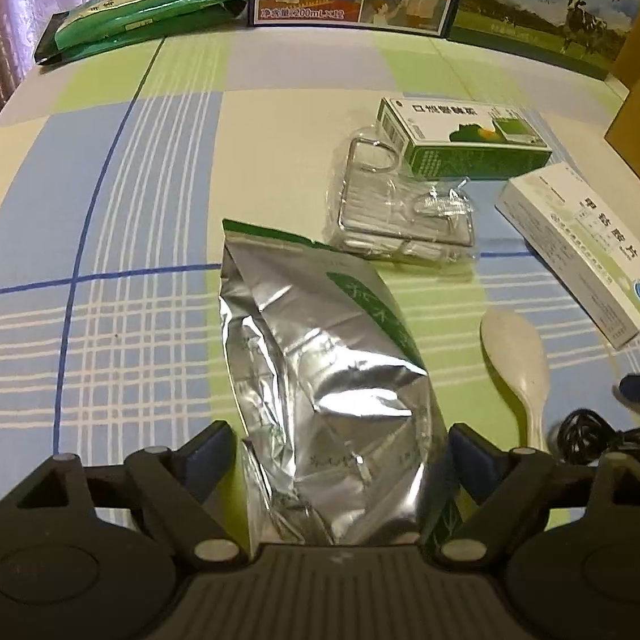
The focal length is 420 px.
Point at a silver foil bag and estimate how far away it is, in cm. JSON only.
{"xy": [345, 459], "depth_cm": 12.0}
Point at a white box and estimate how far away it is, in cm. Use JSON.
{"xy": [557, 211], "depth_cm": 22.7}
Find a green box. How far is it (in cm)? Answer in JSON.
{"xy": [440, 137], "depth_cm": 23.5}
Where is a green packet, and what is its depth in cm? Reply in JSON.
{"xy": [188, 1], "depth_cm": 29.7}
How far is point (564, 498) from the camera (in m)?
0.083
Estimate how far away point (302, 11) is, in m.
0.345
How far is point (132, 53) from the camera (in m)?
0.303
